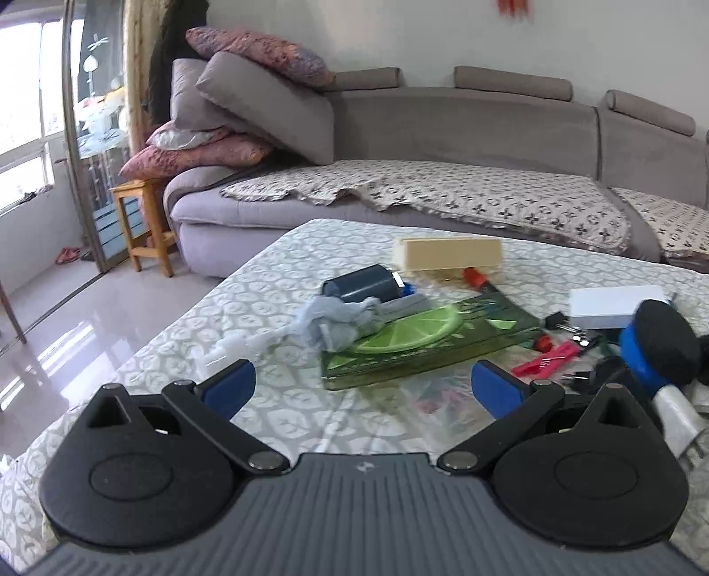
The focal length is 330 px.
Q1. From pixel (461, 9), how far is the dark blue cylinder near (360, 283)?
A1. Close to 1271mm.

Q2. Pixel (251, 161) is how far from the camera?
A2. Pixel (251, 161) sits about 894mm away.

Q3. Is the distance from the camera to the dark blue cylinder near (360, 283) smaller than the distance from the camera to the green lime-print pouch near (425, 345)?
A3. no

Q4. Along the optical axis, what's the offset from pixel (158, 413) to the grey rag near (336, 321)?
A4. The grey rag near (336, 321) is farther by 99mm.

Q5. Distance from camera to pixel (616, 320): does it exceed 400mm?
A5. no

Q6. what is distance of pixel (439, 443) to the camera
A6. It's about 139mm away.

